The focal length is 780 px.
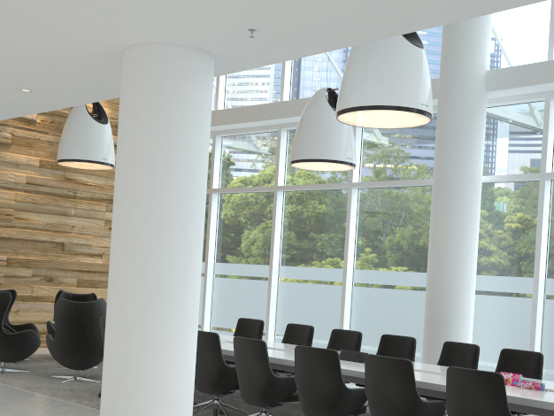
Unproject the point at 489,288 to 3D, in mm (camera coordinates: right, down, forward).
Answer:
(3009, 1157, 11308)

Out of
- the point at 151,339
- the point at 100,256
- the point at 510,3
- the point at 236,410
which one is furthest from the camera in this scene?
the point at 100,256

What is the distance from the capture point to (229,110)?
565 inches

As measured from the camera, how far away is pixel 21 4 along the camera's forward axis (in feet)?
15.5

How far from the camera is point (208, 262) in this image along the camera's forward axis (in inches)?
584

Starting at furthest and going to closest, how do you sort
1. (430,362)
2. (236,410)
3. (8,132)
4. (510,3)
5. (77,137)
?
1. (8,132)
2. (77,137)
3. (430,362)
4. (236,410)
5. (510,3)

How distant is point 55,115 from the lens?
48.0 feet

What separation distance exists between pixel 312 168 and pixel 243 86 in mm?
4638

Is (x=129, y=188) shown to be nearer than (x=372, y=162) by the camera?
Yes

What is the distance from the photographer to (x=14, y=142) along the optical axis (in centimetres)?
1405

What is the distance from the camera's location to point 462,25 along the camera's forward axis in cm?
1109

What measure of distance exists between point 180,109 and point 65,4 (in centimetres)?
105

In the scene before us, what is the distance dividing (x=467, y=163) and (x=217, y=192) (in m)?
5.44

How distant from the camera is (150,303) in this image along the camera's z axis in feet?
17.1

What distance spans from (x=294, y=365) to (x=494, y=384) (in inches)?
99.0

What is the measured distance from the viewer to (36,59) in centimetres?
593

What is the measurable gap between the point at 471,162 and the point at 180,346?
264 inches

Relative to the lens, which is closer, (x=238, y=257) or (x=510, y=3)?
(x=510, y=3)

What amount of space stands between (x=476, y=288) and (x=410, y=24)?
7344 mm

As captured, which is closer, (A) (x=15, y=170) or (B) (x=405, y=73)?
(B) (x=405, y=73)

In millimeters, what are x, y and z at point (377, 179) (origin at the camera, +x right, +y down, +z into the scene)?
(1601, -449, 12823)

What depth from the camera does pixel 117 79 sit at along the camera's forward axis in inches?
252

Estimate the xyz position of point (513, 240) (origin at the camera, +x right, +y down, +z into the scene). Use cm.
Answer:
(328, 46, 1116)
